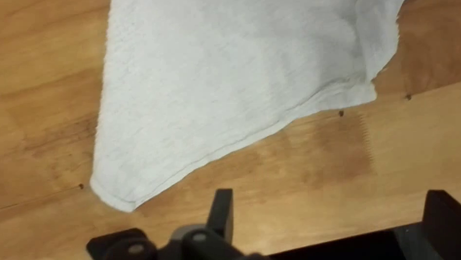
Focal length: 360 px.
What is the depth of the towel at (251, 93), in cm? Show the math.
Actual size: about 26.3 cm
Endpoints: (101, 93), (375, 93)
Size in the image = 375 - 101 = 274 px
Distance = focal length * actual size / size in the image = 360 * 26.3 / 274 = 34.6 cm
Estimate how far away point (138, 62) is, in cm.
33.7
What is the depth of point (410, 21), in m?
0.311
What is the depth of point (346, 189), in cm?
38.5
